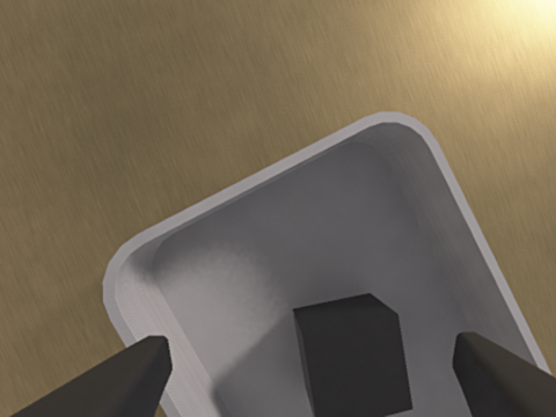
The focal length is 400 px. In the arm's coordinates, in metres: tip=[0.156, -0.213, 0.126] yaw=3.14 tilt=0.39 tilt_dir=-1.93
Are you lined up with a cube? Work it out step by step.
Cube: at (352, 358)
Spot straight below the gripper: (284, 281)
Error right in the picture ≈ 0.027 m
Error up in the picture ≈ -0.027 m
Picture right, in the arm's axes = (cos(yaw), sin(yaw)) = (cos(3.14), sin(3.14)) = (-1.000, 0.002)
Picture up, in the arm's axes = (-sin(yaw), cos(yaw)) = (-0.002, -1.000)
Move = error right × picture right + error up × picture up = 0.027 × (-1.000, 0.002) + (-0.027) × (-0.002, -1.000) = (-0.027, 0.027) m
Target = tip + move = (0.156, -0.213) + (-0.027, 0.027) = (0.129, -0.186) m
Distance to move = √((-0.027)² + 0.027²) = 0.038 m
Lined up (within 0.02 m)? 0.038 ≥ 0.02, so no
